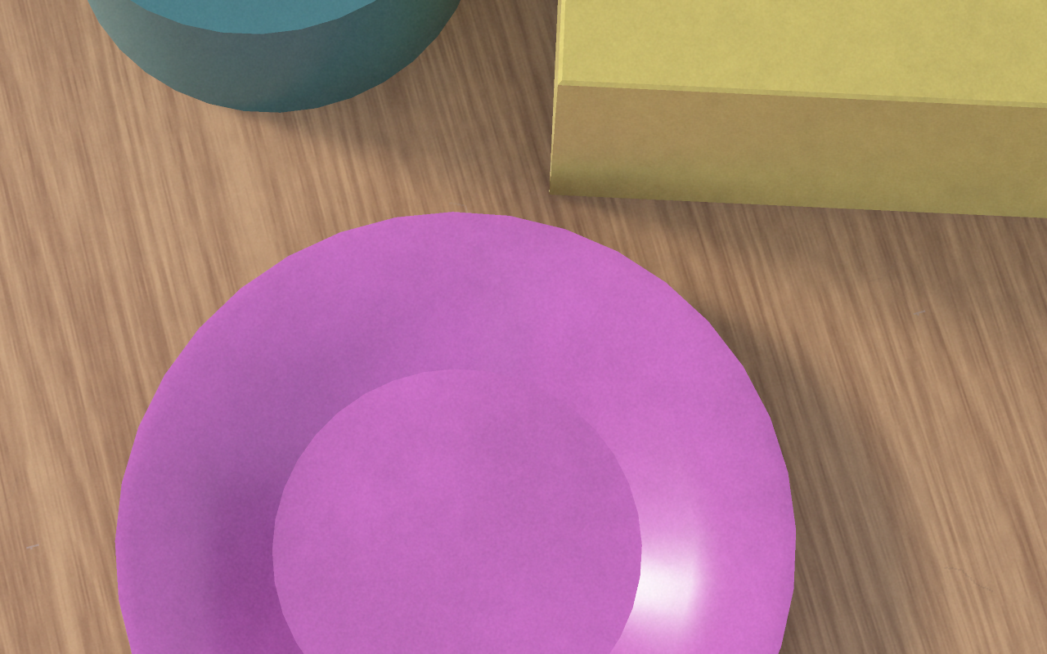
**Question:** What is the distance between the camera and the spot at (480, 454)?
**Answer:** Around 52.8 centimeters.

**Question:** If I'm looking through this camera, how far away is the spot at (545, 599)?
**Answer:** About 52.0 centimeters from the camera.

**Question:** What's the distance from my viewpoint to the spot at (467, 573)?
**Answer:** 52.1 centimeters, roughly.

**Question:** What's the distance to the spot at (464, 651) from the camera position?
**Answer:** It's about 51.7 centimeters away.

**Question:** Range to the spot at (286, 347)?
**Answer:** The camera is 52.5 centimeters from the spot at (286, 347).

**Question:** In the actual world, the spot at (467, 573) is how far from the spot at (310, 425)?
**Answer:** My estimate is 4.8 centimeters.

